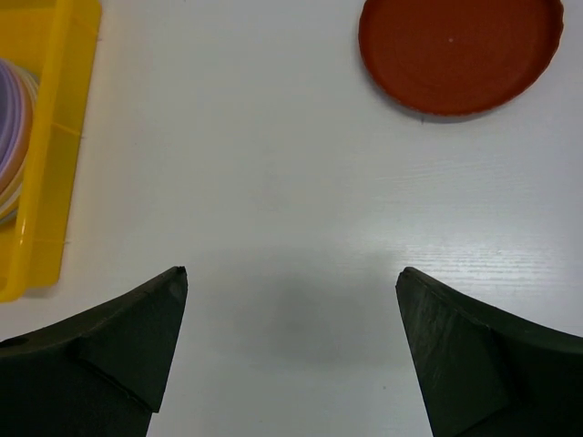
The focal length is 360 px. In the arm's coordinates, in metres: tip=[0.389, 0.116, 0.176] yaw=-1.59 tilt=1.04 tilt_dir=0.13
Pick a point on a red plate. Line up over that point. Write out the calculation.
Red plate: pixel (444, 56)
Going straight down, the gripper lands at: (342, 279)
Error right in the picture ≈ 0.102 m
Error up in the picture ≈ 0.207 m
Picture right, in the arm's axes = (cos(yaw), sin(yaw)) = (cos(-1.59), sin(-1.59)) = (-0.019, -1.000)
Picture up, in the arm's axes = (-sin(yaw), cos(yaw)) = (1.000, -0.019)
Move = error right × picture right + error up × picture up = 0.102 × (-0.019, -1.000) + 0.207 × (1.000, -0.019) = (0.205, -0.106) m
New position = tip + move = (0.389, 0.116) + (0.205, -0.106) = (0.594, 0.010) m
Distance to move = √(0.205² + (-0.106)²) = 0.231 m
Lined up already (within 0.02 m)? 0.231 ≥ 0.02, so no
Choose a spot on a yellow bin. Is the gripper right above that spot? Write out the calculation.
Yellow bin: pixel (64, 41)
Going straight down, the gripper lands at: (342, 279)
Error right in the picture ≈ -0.272 m
Error up in the picture ≈ 0.241 m
Picture right, in the arm's axes = (cos(yaw), sin(yaw)) = (cos(-1.59), sin(-1.59)) = (-0.019, -1.000)
Picture up, in the arm's axes = (-sin(yaw), cos(yaw)) = (1.000, -0.019)
Move = error right × picture right + error up × picture up = -0.272 × (-0.019, -1.000) + 0.241 × (1.000, -0.019) = (0.246, 0.267) m
New position = tip + move = (0.389, 0.116) + (0.246, 0.267) = (0.635, 0.383) m
Distance to move = √(0.246² + 0.267²) = 0.363 m
Lined up (within 0.02 m)? 0.363 ≥ 0.02, so no
